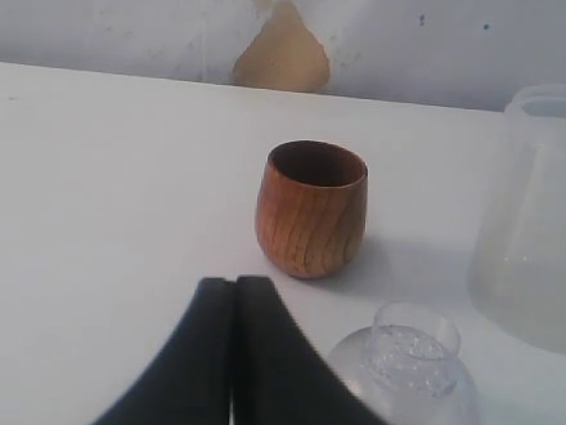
If a box is put right beside the frosted plastic cup located at (x=553, y=268) on its right-hand side in the picture, is it horizontally closer to the wooden cup located at (x=310, y=215) than the frosted plastic cup located at (x=553, y=268) is? no
If the wooden cup located at (x=310, y=215) is handed over to where the frosted plastic cup located at (x=553, y=268) sits, which way does it travel in the image, right or left? right
